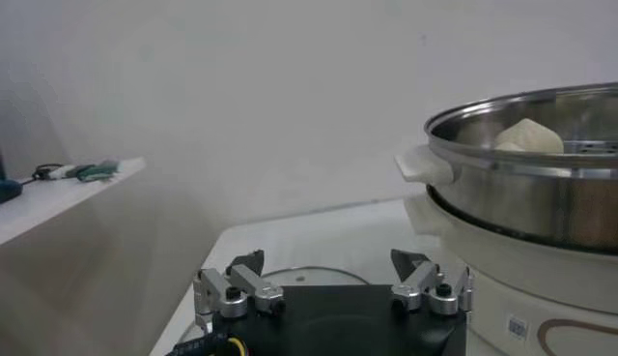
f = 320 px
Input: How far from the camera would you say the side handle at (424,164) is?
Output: 317 mm
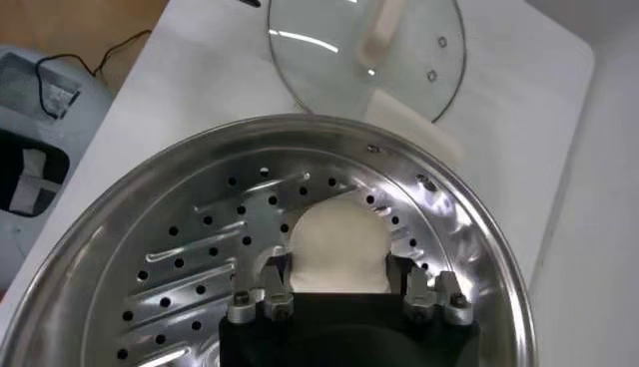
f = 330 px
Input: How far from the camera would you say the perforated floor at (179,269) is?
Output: 251 mm
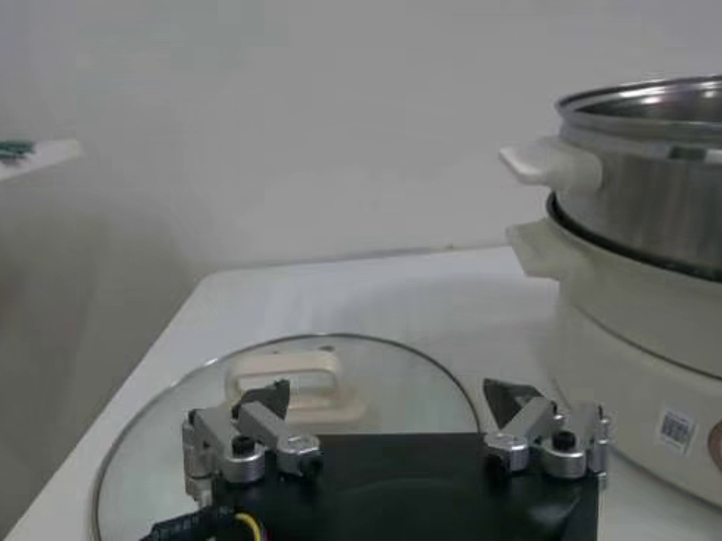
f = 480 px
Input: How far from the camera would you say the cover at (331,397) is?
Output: 355 mm
